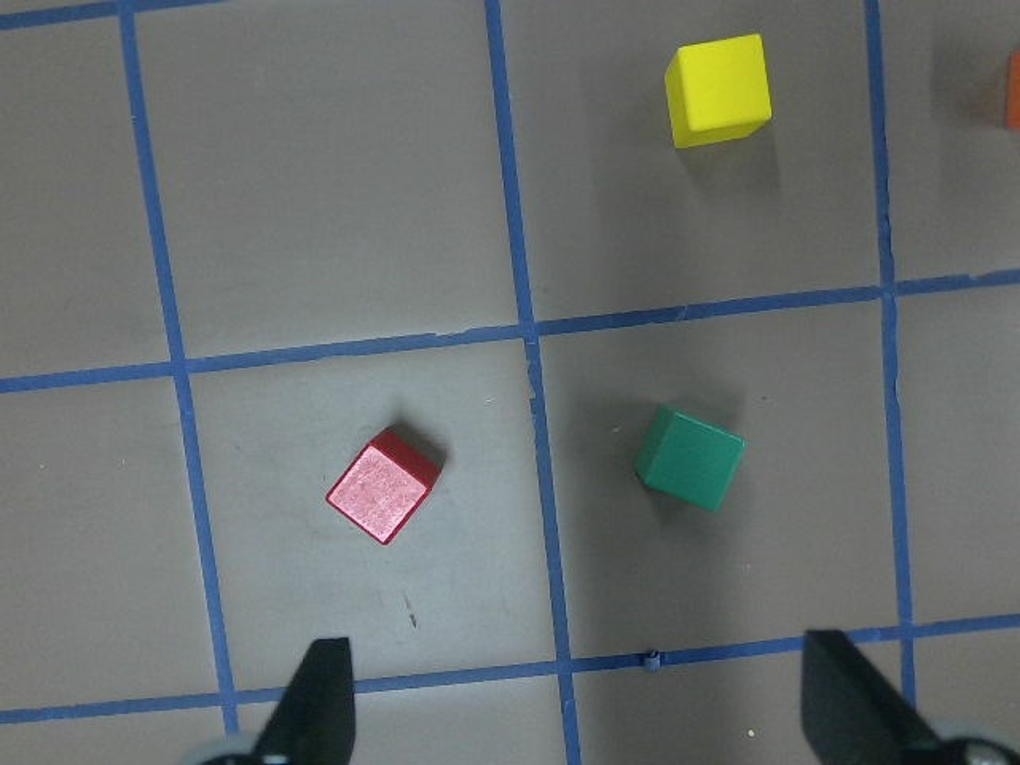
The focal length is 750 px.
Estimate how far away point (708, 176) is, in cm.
48.7
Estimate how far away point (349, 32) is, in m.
0.47
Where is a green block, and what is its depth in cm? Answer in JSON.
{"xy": [689, 458], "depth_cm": 45.9}
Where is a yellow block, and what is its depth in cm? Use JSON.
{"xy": [717, 83], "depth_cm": 43.7}
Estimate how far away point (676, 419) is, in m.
0.46
